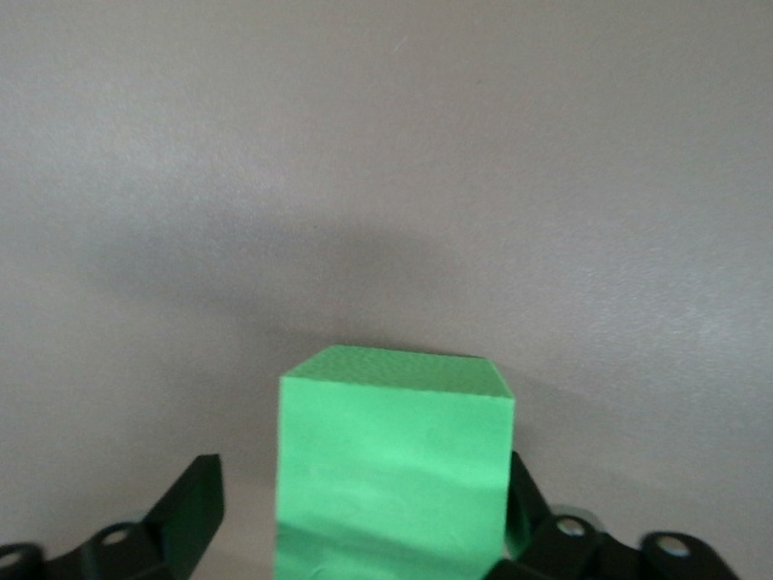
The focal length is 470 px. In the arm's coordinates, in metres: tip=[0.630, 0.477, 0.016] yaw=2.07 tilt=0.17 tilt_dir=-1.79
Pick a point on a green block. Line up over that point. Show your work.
Green block: at (391, 465)
Going straight down, the gripper lands at: (358, 462)
Offset right in the picture ≈ 0.017 m
Offset up in the picture ≈ 0.017 m
Picture right, in the arm's axes = (cos(yaw), sin(yaw)) = (cos(2.07), sin(2.07)) = (-0.479, 0.878)
Picture up, in the arm's axes = (-sin(yaw), cos(yaw)) = (-0.878, -0.479)
Move = offset right · picture right + offset up · picture up = 0.017 · (-0.479, 0.878) + 0.017 · (-0.878, -0.479) = (-0.023, 0.007) m
Goal = tip + move = (0.630, 0.477) + (-0.023, 0.007) = (0.607, 0.484) m
Distance to move = √((-0.023)² + 0.007²) = 0.024 m
Lined up already (within 0.02 m)? 0.024 ≥ 0.02, so no
